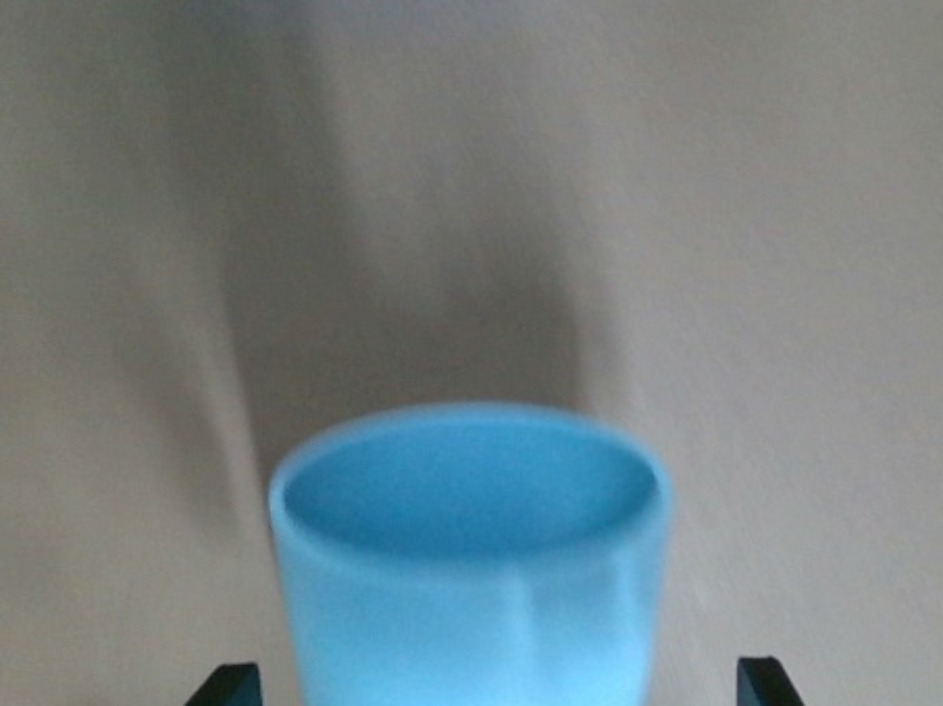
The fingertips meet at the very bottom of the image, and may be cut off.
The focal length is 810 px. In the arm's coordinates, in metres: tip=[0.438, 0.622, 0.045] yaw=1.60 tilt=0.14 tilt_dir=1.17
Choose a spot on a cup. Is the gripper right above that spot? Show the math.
Cup: pixel (473, 548)
Where the gripper would land: (501, 673)
Offset right in the image ≈ -0.004 m
Offset up in the image ≈ 0.016 m
Image right, in the arm's axes = (cos(yaw), sin(yaw)) = (cos(1.60), sin(1.60)) = (-0.029, 1.000)
Image up, in the arm's axes = (-sin(yaw), cos(yaw)) = (-1.000, -0.029)
Move = offset right * image right + offset up * image up = -0.004 * (-0.029, 1.000) + 0.016 * (-1.000, -0.029) = (-0.016, -0.004) m
New position = tip + move = (0.438, 0.622) + (-0.016, -0.004) = (0.422, 0.618) m
Distance to move = sqrt((-0.016)^2 + (-0.004)^2) = 0.016 m
Lined up (within 0.02 m)? 0.016 < 0.02, so yes
